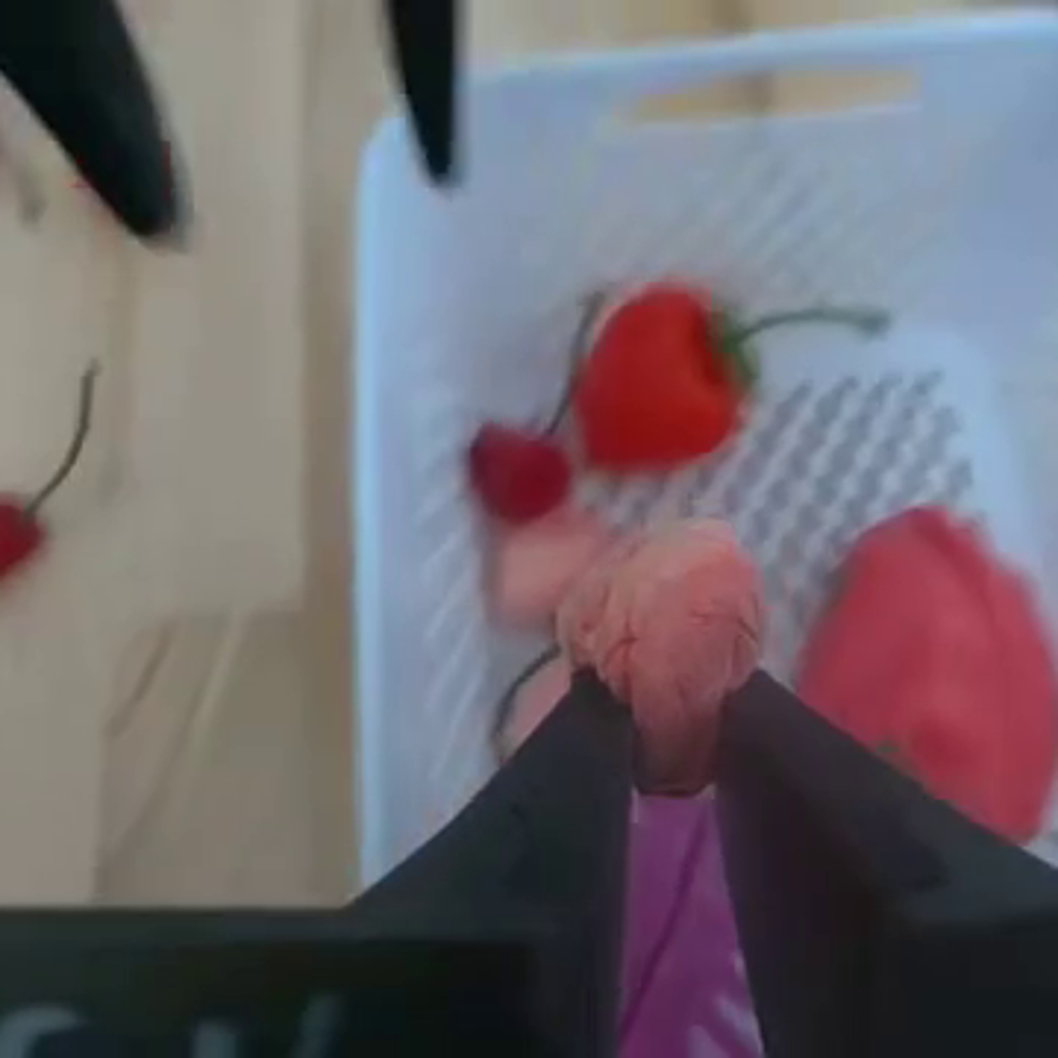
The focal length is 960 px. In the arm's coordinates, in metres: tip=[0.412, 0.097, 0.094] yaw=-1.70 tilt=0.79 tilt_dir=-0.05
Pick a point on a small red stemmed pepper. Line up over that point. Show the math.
Small red stemmed pepper: at (662, 374)
Where the gripper would land: (677, 696)
Gap right in the picture ≈ 0.001 m
Gap up in the picture ≈ 0.087 m
Picture right, in the arm's axes = (cos(yaw), sin(yaw)) = (cos(-1.70), sin(-1.70)) = (-0.129, -0.992)
Picture up, in the arm's axes = (-sin(yaw), cos(yaw)) = (0.992, -0.129)
Move = gap right * picture right + gap up * picture up = 0.001 * (-0.129, -0.992) + 0.087 * (0.992, -0.129) = (0.086, -0.012) m
Target = tip + move = (0.412, 0.097) + (0.086, -0.012) = (0.498, 0.085) m
Length of the move = sqrt(0.086^2 + (-0.012)^2) = 0.087 m
Lined up before the move (within 0.02 m)? 0.087 >= 0.02, so no
